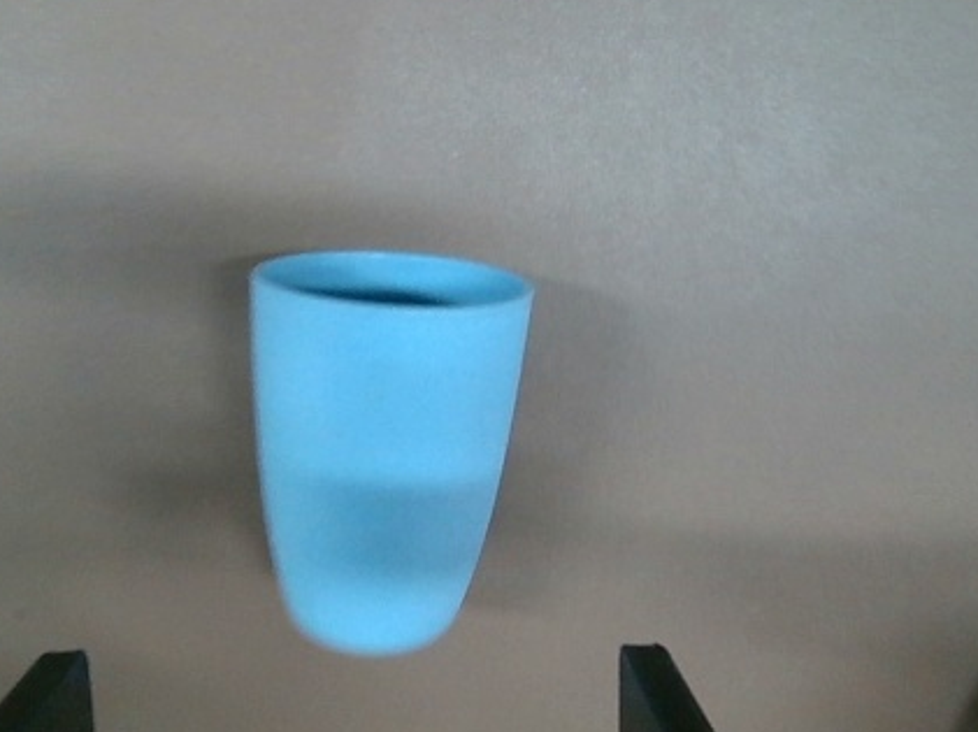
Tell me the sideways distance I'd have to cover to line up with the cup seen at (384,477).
0.3 centimeters to the right.
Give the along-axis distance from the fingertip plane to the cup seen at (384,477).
7.7 centimeters.
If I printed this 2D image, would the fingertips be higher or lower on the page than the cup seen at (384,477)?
Lower.
